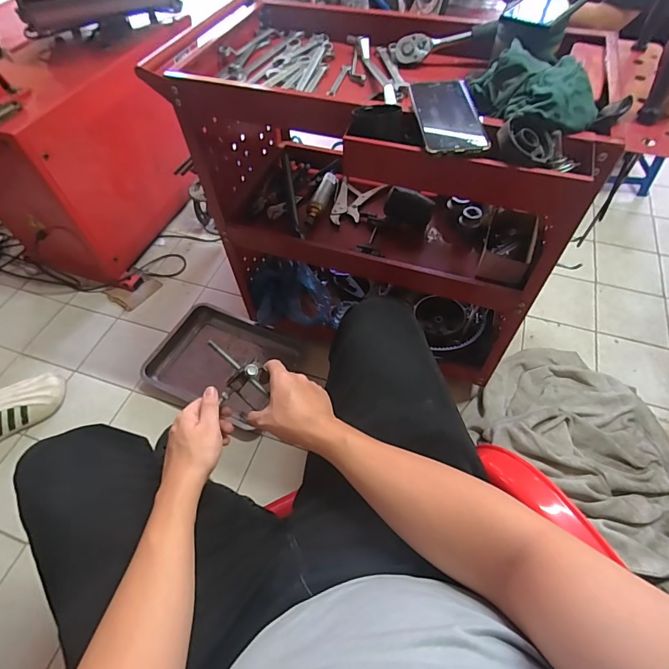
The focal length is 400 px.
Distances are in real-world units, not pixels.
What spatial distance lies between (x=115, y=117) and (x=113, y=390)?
2.452 ft

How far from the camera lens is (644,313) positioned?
3.637 ft

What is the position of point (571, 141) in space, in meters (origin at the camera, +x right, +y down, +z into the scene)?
(0.287, -0.234, 0.481)

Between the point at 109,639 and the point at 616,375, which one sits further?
the point at 616,375

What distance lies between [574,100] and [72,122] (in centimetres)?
109.8

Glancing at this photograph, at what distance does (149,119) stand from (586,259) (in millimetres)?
1392

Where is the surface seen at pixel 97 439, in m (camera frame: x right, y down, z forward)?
(-0.296, 0.131, 0.495)

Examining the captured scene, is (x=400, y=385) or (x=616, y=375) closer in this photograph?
(x=400, y=385)

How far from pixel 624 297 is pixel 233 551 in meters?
1.23

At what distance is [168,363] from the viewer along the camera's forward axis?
111.1cm

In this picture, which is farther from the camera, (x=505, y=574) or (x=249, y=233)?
(x=249, y=233)

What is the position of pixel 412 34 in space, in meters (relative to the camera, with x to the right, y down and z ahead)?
(0.133, -0.511, 0.678)

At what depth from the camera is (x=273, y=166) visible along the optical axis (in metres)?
0.98

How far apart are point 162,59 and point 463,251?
0.67 meters

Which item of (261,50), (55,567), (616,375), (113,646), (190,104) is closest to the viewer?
(113,646)

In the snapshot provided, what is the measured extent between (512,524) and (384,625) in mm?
123

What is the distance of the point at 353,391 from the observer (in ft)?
1.60

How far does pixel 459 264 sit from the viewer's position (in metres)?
0.91

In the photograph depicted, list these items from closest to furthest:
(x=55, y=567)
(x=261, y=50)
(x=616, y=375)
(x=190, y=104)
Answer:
(x=55, y=567) → (x=190, y=104) → (x=261, y=50) → (x=616, y=375)

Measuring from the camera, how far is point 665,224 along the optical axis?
3.955 ft

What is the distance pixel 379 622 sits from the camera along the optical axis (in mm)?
288

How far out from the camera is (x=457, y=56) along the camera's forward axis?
2.216ft

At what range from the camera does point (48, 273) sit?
1301 mm
